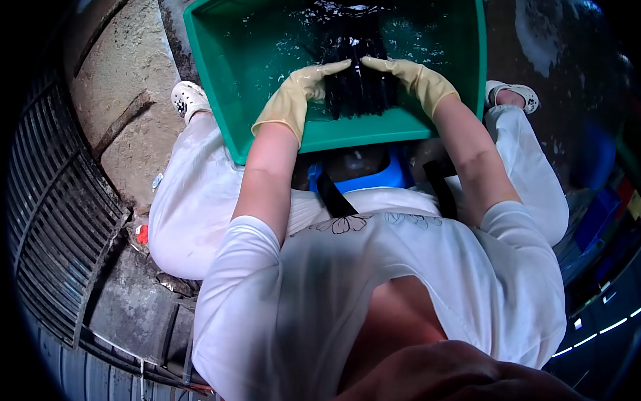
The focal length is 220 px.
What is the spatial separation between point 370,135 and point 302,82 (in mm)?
173

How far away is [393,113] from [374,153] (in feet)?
0.729

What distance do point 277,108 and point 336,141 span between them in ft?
0.420

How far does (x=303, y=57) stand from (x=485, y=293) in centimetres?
47.7

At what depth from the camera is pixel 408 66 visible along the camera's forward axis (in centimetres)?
33.4

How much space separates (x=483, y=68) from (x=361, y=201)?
1.116 ft

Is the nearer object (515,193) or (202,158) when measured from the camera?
(515,193)

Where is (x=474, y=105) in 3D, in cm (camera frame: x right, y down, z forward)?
(29.0, -18.6, 30.3)

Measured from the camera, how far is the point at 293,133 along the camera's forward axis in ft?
1.143

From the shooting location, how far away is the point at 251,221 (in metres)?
0.239

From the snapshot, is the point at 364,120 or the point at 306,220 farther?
the point at 364,120

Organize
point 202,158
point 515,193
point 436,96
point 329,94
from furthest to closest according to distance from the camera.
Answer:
point 329,94
point 202,158
point 436,96
point 515,193

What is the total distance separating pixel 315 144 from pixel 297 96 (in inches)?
3.97

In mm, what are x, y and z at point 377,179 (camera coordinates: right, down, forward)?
(147, -56, 543)

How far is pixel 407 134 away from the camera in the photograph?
367 mm

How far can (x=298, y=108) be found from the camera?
1.220 feet

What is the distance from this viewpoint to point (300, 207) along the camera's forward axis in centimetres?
38.8

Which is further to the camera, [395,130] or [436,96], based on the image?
[395,130]

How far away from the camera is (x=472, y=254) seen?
0.171 m

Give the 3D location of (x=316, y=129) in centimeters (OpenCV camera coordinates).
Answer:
(-0.9, -14.8, 43.5)

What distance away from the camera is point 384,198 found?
324 mm

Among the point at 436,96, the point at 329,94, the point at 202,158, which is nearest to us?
the point at 436,96

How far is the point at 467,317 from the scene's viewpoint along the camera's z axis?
126 mm
